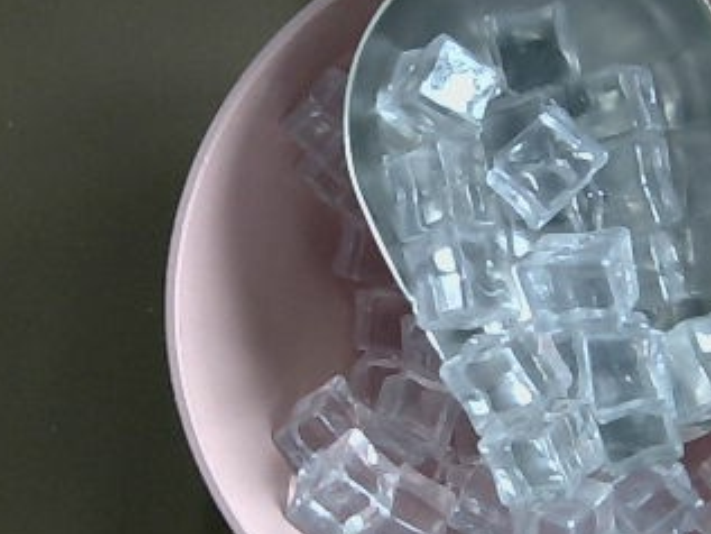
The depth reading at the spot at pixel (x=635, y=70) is 10.4 in.
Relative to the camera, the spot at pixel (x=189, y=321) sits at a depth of 10.7 in.
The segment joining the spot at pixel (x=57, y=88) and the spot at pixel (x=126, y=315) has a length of 3.3 in.
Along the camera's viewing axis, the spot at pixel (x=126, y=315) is 14.4 in out.
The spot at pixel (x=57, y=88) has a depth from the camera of 14.8 in.
